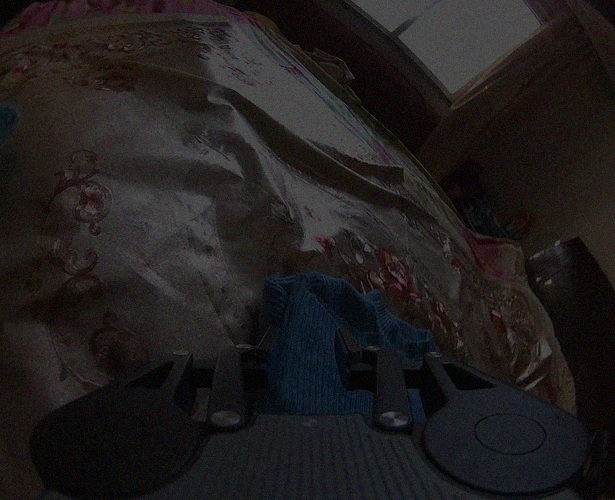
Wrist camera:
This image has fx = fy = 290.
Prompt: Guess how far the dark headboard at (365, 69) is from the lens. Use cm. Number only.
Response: 150.9

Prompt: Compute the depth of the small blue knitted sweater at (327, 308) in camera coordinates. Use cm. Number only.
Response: 26.1

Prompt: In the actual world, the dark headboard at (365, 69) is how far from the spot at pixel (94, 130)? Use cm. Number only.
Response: 186.1

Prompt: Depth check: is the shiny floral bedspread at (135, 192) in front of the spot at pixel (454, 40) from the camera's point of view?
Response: Yep.

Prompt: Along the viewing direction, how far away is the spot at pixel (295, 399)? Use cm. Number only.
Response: 18.0

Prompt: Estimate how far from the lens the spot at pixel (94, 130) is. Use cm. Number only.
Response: 16.1

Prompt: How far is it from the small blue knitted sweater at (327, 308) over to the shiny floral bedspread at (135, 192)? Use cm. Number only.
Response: 18.9

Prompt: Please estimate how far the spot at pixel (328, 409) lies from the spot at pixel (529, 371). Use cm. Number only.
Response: 82.4

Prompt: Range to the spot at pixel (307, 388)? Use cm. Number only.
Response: 19.2

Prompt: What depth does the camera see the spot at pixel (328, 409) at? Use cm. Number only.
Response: 19.3

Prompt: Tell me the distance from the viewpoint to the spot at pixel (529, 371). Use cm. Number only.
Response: 63.7

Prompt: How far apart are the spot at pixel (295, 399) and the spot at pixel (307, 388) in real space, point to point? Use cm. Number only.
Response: 1.5

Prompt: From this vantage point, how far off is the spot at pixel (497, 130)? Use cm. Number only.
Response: 155.8

